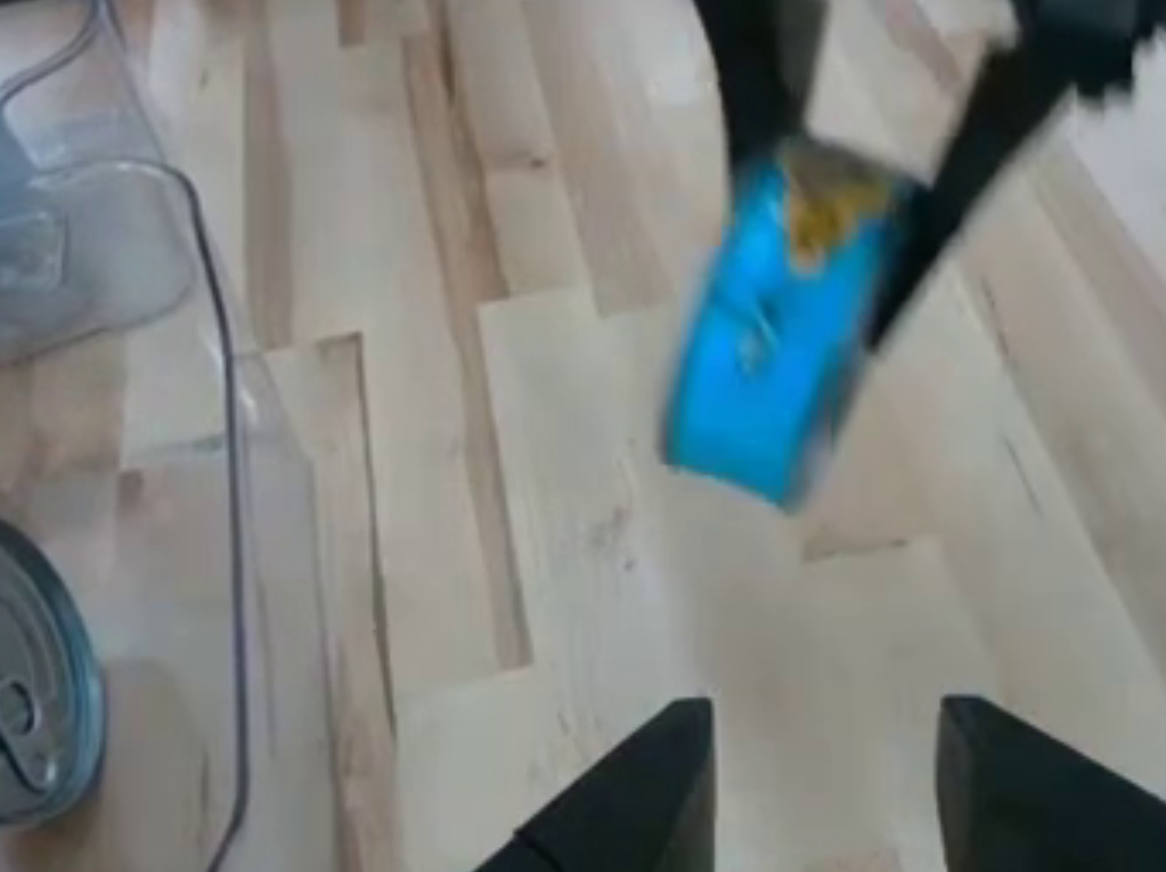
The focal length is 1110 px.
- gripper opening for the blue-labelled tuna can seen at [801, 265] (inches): 1.3
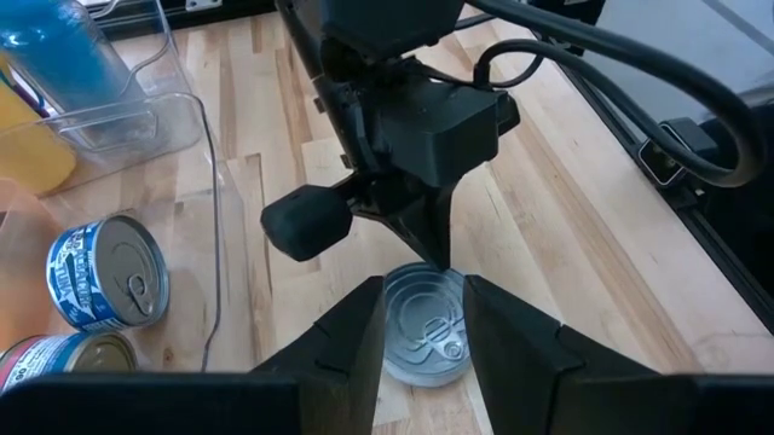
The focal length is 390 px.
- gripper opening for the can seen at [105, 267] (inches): 3.2
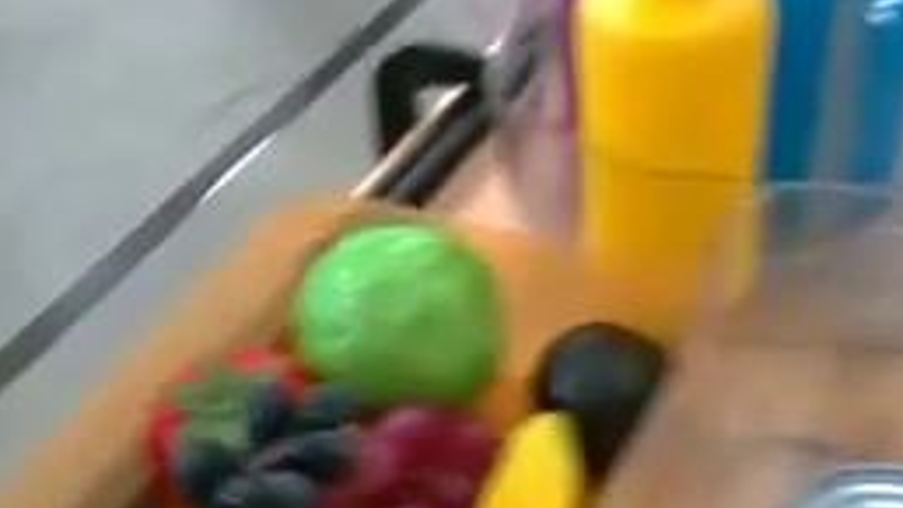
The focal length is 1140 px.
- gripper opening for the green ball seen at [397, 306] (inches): 3.0
